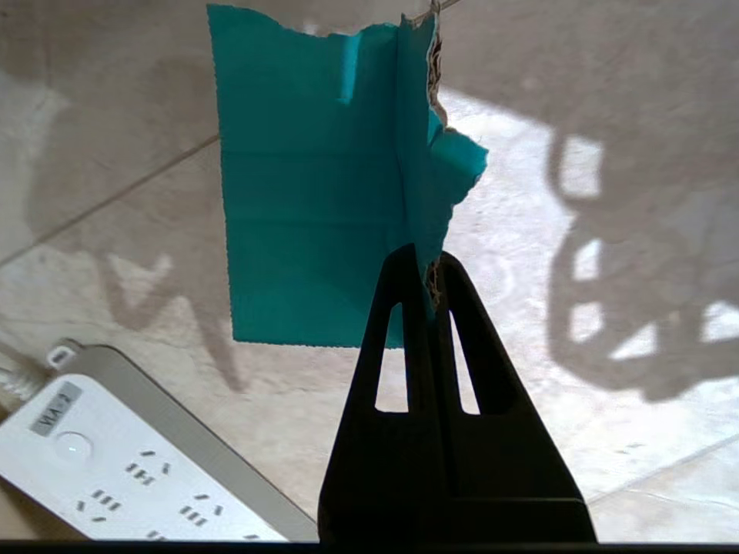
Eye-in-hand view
Ranking the surface at (41,73) and the tiled floor @ (578,432) by depth, the farther comes out as the tiled floor @ (578,432).
The image puts the surface at (241,522) at a depth of 31.8 cm.
Looking at the surface at (185,74) and the white power strip @ (115,462), the camera sits closer to the surface at (185,74).
The surface at (506,164) has a depth from the camera of 27.5 cm.
Relative to the camera, the surface at (31,231) sits at a depth of 28.5 cm.
In this image, the depth of the surface at (110,308) is roughly 30.2 cm.
A string stretched from the tiled floor @ (578,432) to the white power strip @ (115,462) would measure 29.7 cm.
Seen from the camera, the surface at (625,251) lies at a depth of 29.3 cm.
